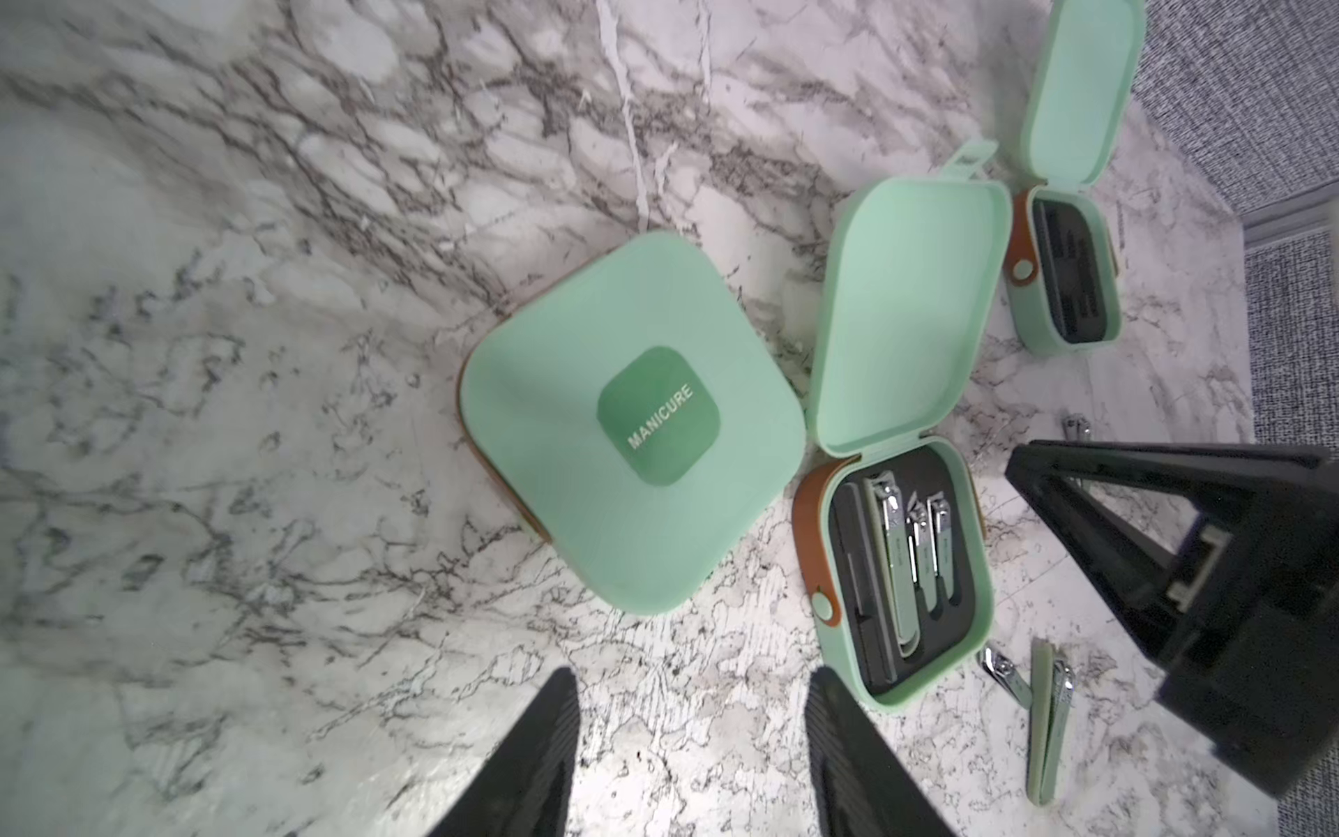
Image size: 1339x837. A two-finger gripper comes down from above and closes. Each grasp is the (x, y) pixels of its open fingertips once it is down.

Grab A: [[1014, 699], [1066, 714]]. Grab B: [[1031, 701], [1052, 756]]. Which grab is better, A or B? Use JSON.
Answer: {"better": "A", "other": "slips"}

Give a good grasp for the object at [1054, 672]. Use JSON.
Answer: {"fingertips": [[1008, 744], [1068, 746]]}

